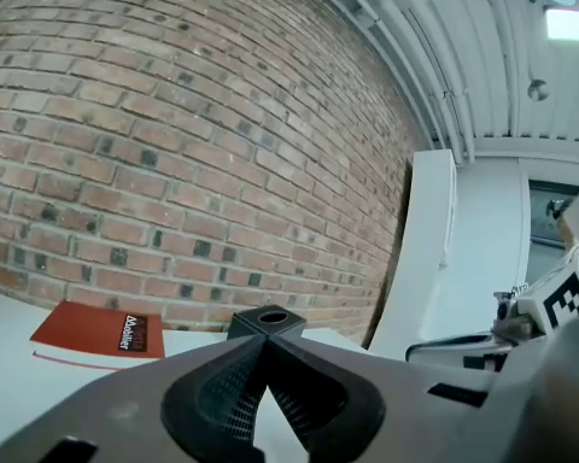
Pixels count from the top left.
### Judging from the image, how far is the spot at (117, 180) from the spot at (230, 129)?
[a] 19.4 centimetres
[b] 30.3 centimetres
b

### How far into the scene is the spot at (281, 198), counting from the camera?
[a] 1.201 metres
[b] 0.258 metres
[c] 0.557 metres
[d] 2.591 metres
c

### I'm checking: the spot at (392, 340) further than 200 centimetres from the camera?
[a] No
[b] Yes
a

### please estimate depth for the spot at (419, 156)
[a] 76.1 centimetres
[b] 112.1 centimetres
b

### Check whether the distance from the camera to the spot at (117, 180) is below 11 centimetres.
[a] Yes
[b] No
b

